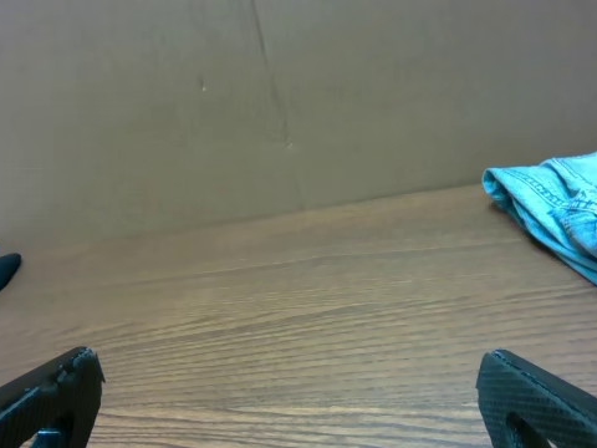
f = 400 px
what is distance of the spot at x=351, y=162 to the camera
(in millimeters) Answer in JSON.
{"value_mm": 604}
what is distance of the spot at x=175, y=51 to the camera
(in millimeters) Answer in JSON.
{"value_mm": 549}
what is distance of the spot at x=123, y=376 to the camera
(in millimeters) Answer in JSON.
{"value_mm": 392}
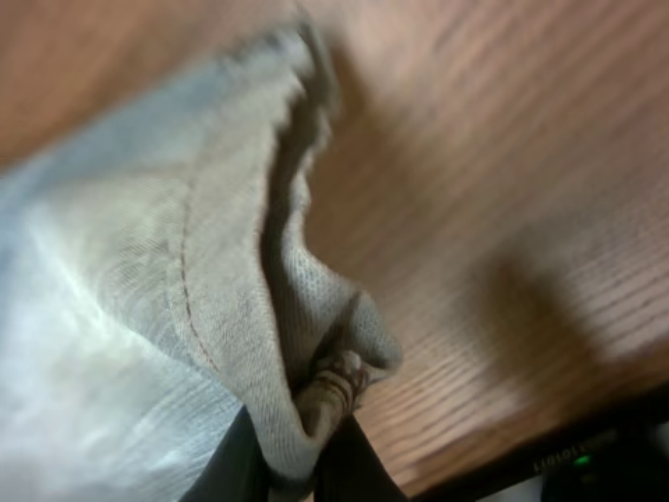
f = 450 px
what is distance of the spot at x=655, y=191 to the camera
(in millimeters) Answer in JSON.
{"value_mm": 217}
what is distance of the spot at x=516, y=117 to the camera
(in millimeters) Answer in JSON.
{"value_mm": 218}
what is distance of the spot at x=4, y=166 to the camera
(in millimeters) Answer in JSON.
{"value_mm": 284}
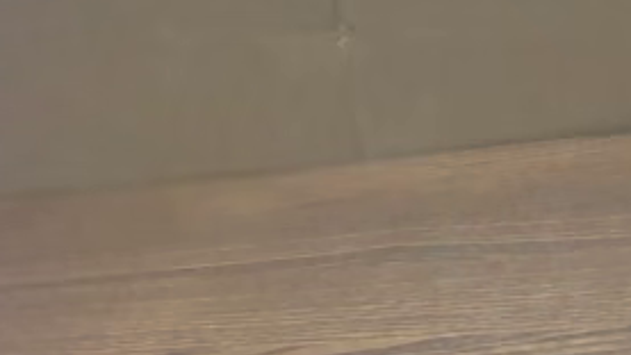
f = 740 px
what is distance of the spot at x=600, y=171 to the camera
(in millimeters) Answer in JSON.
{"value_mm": 536}
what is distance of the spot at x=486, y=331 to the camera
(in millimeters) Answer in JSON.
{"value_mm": 400}
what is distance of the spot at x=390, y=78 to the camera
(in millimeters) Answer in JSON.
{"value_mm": 605}
